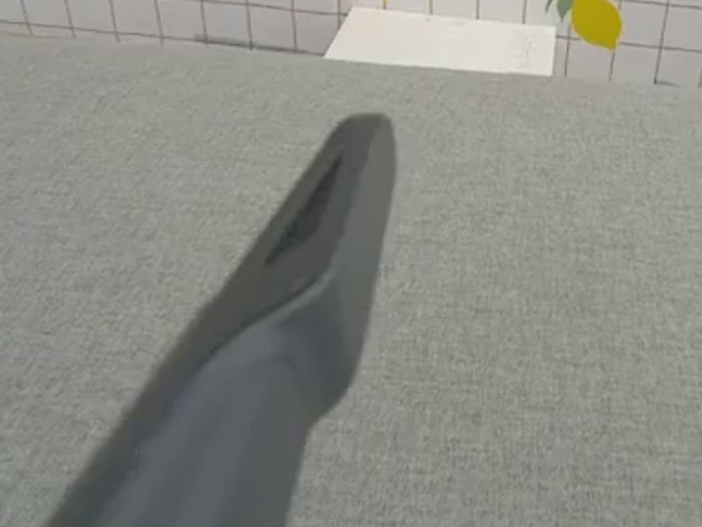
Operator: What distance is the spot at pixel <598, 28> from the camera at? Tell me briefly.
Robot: The estimated depth of the spot at pixel <598, 28> from the camera is 0.88 metres.
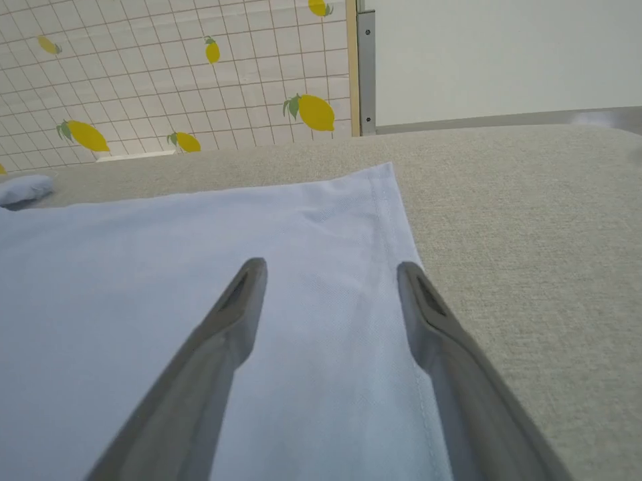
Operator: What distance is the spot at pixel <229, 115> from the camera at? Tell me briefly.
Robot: The estimated depth of the spot at pixel <229, 115> from the camera is 0.79 metres.
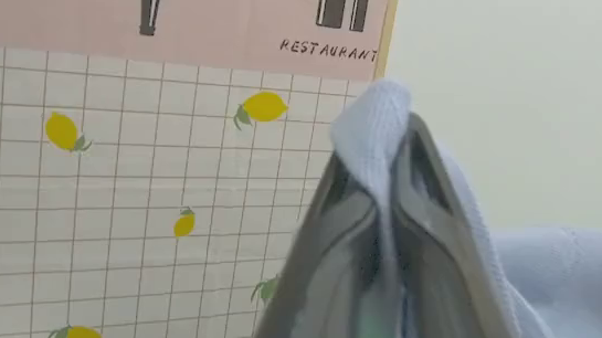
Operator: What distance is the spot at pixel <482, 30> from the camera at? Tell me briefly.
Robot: The estimated depth of the spot at pixel <482, 30> from the camera is 1.14 metres.
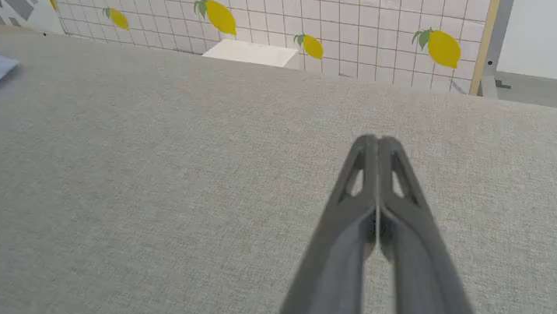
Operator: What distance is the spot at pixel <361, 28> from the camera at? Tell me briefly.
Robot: The estimated depth of the spot at pixel <361, 28> from the camera is 0.89 metres.
